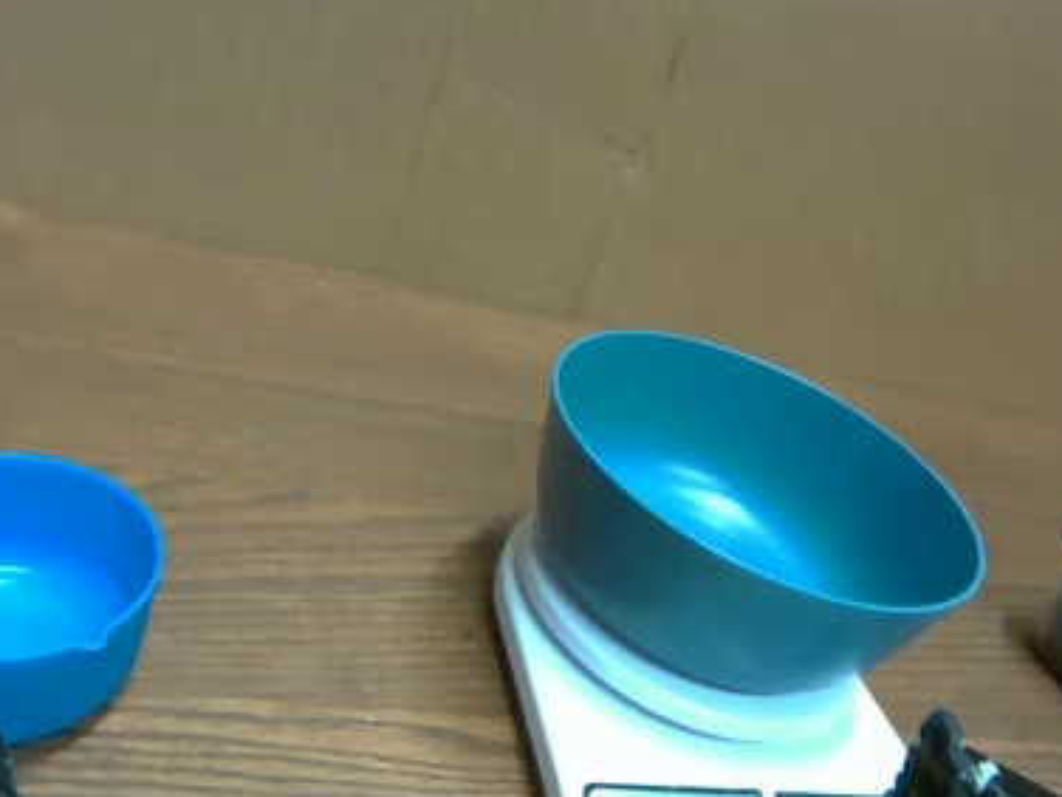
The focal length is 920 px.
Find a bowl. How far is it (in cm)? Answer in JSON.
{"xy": [761, 541], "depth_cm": 40.8}
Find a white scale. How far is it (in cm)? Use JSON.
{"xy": [716, 789], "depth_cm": 30.3}
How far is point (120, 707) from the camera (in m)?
0.285
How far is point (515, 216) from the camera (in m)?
0.622
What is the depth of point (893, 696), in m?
0.413
